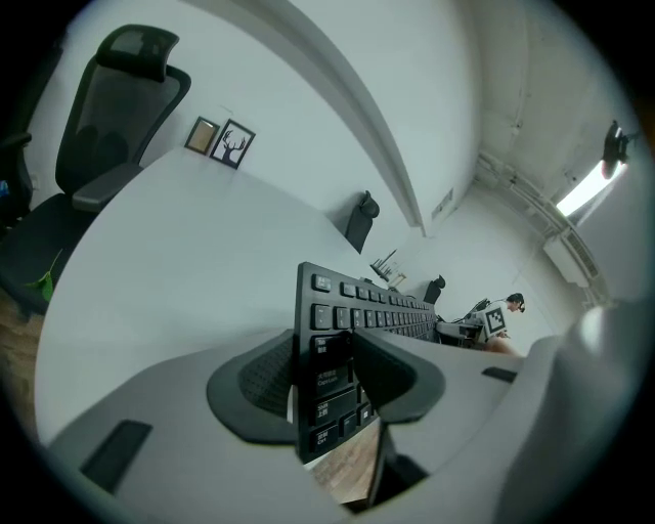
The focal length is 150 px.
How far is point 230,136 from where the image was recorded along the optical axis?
505 mm

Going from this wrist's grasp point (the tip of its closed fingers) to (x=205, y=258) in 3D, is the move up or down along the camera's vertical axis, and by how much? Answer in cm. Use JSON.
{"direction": "up", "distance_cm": 5.5}

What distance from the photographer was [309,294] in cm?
10.1

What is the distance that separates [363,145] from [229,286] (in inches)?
44.00

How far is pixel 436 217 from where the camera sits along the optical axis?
2086 mm

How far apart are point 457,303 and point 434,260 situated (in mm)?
842

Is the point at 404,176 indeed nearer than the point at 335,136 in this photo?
No

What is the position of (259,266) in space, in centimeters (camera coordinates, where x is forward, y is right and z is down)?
(27.7, -12.4, 1.4)

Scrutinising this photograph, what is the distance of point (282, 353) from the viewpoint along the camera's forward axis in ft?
0.253

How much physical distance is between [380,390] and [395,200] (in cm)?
172.3

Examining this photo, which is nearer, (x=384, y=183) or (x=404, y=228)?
(x=384, y=183)

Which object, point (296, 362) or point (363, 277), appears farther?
point (363, 277)

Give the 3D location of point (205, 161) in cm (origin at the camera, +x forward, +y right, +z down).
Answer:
(45.8, -47.6, -39.0)

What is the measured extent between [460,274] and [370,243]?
1.796 metres

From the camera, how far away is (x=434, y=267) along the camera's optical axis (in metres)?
2.376

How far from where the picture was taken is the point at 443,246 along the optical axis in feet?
7.671

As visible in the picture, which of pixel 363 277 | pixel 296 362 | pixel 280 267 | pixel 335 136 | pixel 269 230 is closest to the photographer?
pixel 296 362

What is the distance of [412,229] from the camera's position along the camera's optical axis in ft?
7.211

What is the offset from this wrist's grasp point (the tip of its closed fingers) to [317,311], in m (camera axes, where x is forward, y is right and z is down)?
(-0.011, -0.013, -0.019)

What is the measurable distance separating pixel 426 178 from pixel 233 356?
1.779 metres

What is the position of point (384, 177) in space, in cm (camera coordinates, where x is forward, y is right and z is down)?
(117.6, 50.2, -69.8)

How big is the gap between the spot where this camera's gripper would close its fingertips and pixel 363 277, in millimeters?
538

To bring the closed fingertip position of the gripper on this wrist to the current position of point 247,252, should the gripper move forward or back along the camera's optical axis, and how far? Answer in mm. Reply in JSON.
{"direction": "forward", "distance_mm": 172}

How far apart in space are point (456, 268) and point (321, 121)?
9.329 ft

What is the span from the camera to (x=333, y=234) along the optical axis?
2.737 ft

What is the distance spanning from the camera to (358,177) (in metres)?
1.057

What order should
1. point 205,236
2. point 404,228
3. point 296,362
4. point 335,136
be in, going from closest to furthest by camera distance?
point 296,362, point 205,236, point 335,136, point 404,228
